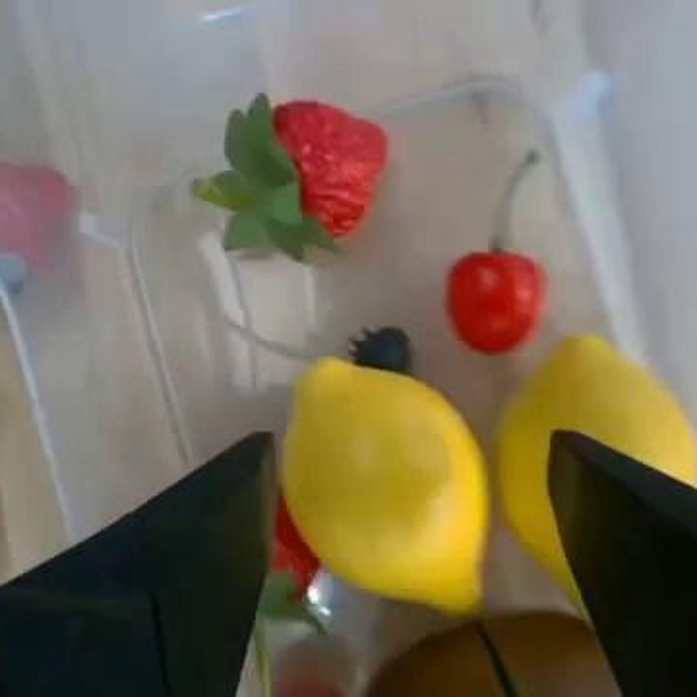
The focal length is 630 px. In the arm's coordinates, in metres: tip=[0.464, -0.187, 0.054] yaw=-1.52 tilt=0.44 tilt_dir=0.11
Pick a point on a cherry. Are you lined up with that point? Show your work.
Cherry: at (492, 301)
Spot straight below the gripper: (418, 458)
Error right in the picture ≈ 0.018 m
Error up in the picture ≈ 0.032 m
Picture right, in the arm's axes = (cos(yaw), sin(yaw)) = (cos(-1.52), sin(-1.52)) = (0.051, -0.999)
Picture up, in the arm's axes = (-sin(yaw), cos(yaw)) = (0.999, 0.051)
Move = error right × picture right + error up × picture up = 0.018 × (0.051, -0.999) + 0.032 × (0.999, 0.051) = (0.033, -0.016) m
New position = tip + move = (0.464, -0.187) + (0.033, -0.016) = (0.497, -0.203) m
Distance to move = √(0.033² + (-0.016)²) = 0.037 m
Lined up (within 0.02 m)? 0.037 ≥ 0.02, so no
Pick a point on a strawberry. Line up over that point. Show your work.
Strawberry: at (308, 165)
Spot straight below the gripper: (418, 458)
Error right in the picture ≈ -0.022 m
Error up in the picture ≈ 0.058 m
Picture right, in the arm's axes = (cos(yaw), sin(yaw)) = (cos(-1.52), sin(-1.52)) = (0.051, -0.999)
Picture up, in the arm's axes = (-sin(yaw), cos(yaw)) = (0.999, 0.051)
Move = error right × picture right + error up × picture up = -0.022 × (0.051, -0.999) + 0.058 × (0.999, 0.051) = (0.057, 0.025) m
New position = tip + move = (0.464, -0.187) + (0.057, 0.025) = (0.521, -0.162) m
Distance to move = √(0.057² + 0.025²) = 0.062 m
Lined up before moving (within 0.02 m)? 0.062 ≥ 0.02, so no
